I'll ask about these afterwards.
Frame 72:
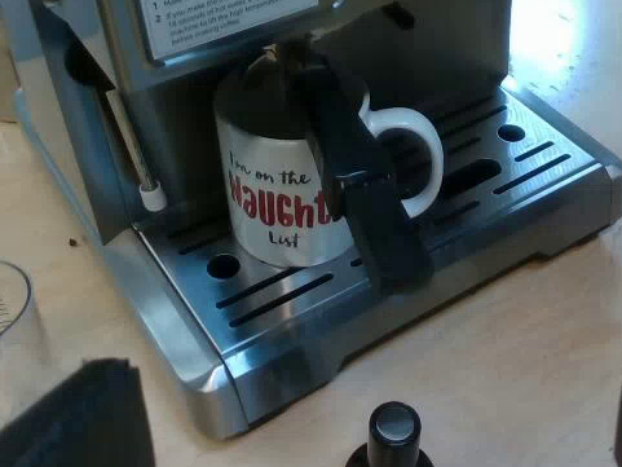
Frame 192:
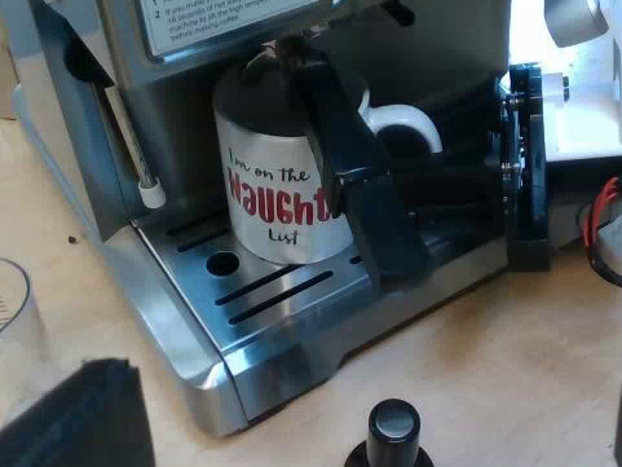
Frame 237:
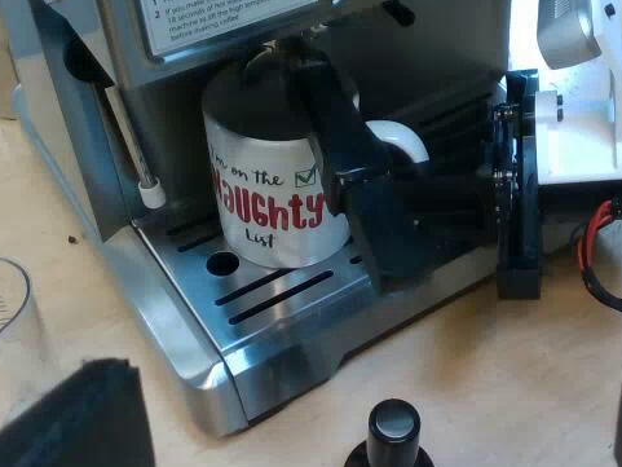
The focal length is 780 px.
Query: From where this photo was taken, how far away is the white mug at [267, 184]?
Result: 15.9 inches.
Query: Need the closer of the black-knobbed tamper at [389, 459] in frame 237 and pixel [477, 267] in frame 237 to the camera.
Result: The black-knobbed tamper at [389, 459] in frame 237.
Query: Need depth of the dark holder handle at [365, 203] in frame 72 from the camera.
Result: 11.4 inches.
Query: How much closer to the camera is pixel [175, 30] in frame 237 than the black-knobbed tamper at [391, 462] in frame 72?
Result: 3.7 inches.
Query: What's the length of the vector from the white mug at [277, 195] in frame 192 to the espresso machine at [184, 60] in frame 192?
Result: 5.2 inches.
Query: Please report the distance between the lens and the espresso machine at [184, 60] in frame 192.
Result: 11.3 inches.
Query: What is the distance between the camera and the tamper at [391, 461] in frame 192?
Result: 14.7 inches.
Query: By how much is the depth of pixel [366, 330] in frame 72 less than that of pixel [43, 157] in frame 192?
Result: 3.7 inches.
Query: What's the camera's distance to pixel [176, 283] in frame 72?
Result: 17.5 inches.
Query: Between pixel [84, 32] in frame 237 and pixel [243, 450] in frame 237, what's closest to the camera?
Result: Pixel [84, 32] in frame 237.
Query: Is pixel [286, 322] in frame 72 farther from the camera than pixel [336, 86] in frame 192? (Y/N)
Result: Y.
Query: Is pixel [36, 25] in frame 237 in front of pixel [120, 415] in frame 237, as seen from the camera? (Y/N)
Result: N.
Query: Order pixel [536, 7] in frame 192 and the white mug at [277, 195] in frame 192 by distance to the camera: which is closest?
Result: The white mug at [277, 195] in frame 192.
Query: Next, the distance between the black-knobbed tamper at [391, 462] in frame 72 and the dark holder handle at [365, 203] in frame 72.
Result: 5.8 inches.
